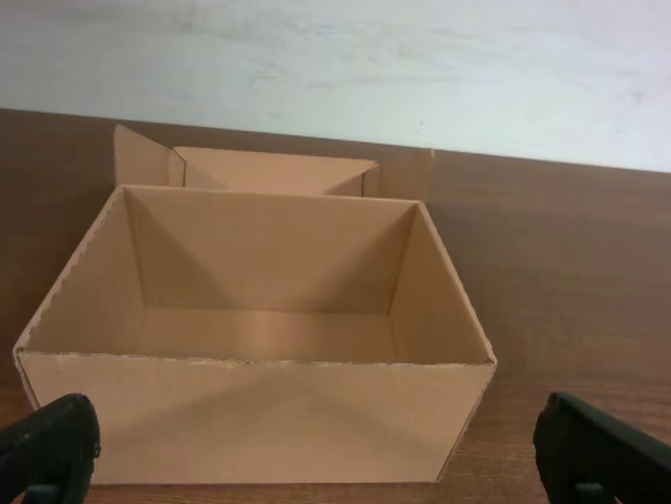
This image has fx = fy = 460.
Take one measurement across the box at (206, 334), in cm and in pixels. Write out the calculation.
Actual size ~ 18.7 cm
Edges: (23, 334), (483, 334)
Size in pixels = 483 - 23 = 460 px
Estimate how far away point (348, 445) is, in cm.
21.7
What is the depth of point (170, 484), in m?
0.23
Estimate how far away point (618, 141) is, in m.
0.61
